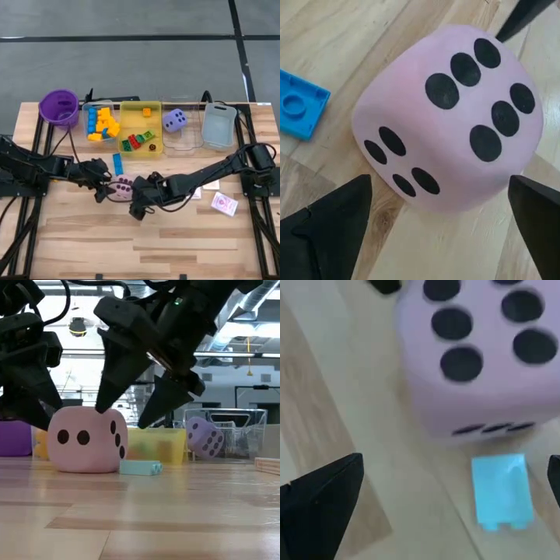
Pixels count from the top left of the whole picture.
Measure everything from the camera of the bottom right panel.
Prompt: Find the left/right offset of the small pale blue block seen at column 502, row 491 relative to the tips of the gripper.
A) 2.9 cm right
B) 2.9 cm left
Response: A)

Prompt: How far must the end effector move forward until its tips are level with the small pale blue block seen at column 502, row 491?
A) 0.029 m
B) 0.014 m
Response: A)

